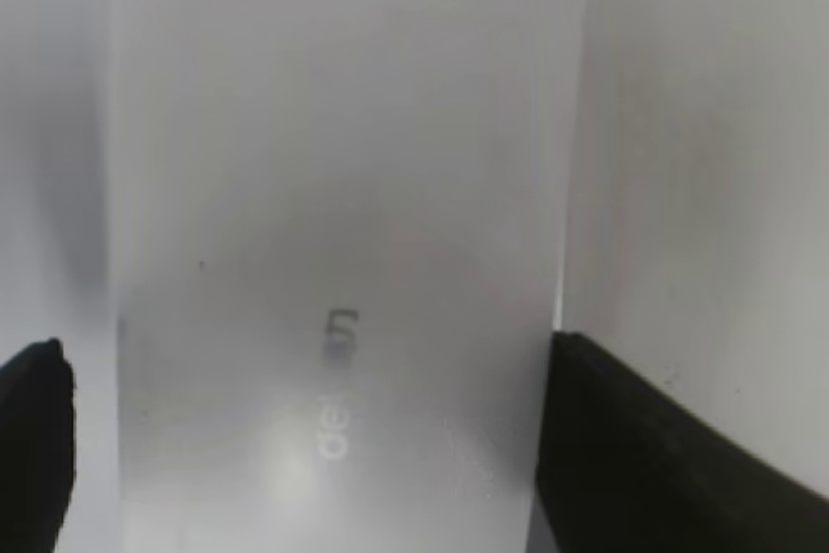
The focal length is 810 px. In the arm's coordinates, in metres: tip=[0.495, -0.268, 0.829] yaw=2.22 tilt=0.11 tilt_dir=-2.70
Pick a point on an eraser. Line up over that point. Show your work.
Eraser: at (342, 272)
Spot straight below the gripper: (303, 393)
Gap right in the picture ≈ 0.005 m
Gap up in the picture ≈ 0.020 m
Picture right, in the arm's axes = (cos(yaw), sin(yaw)) = (cos(2.22), sin(2.22)) = (-0.605, 0.797)
Picture up, in the arm's axes = (-sin(yaw), cos(yaw)) = (-0.797, -0.605)
Move = gap right * picture right + gap up * picture up = 0.005 * (-0.605, 0.797) + 0.020 * (-0.797, -0.605) = (-0.019, -0.008) m
New position = tip + move = (0.495, -0.268) + (-0.019, -0.008) = (0.476, -0.276) m
Distance to move = sqrt((-0.019)^2 + (-0.008)^2) = 0.021 m
Lined up already (within 0.02 m)? 0.021 >= 0.02, so no
